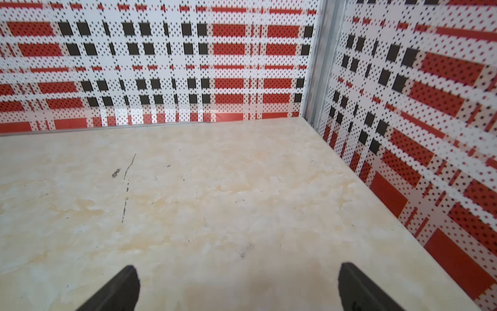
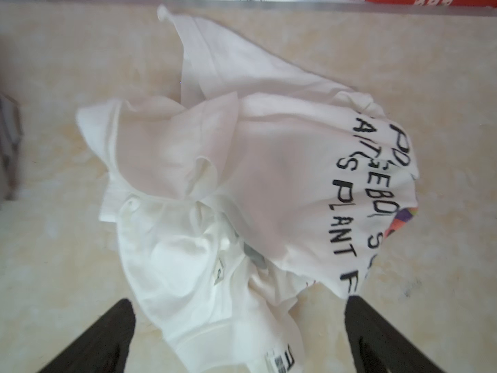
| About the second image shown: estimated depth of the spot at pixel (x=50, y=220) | 222mm |
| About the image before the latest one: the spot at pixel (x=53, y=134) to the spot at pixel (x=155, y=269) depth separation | 195mm |
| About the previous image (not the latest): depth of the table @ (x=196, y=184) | 316mm |
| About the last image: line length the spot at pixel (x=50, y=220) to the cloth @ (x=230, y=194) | 201mm |
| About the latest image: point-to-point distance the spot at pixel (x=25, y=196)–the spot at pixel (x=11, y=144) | 59mm |
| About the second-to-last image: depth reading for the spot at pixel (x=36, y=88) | 426mm |
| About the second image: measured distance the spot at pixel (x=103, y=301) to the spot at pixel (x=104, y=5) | 321mm |
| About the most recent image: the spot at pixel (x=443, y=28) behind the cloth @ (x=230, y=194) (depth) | 138mm |
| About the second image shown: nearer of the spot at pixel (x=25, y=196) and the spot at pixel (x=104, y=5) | the spot at pixel (x=25, y=196) |
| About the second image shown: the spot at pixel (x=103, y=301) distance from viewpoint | 209mm |
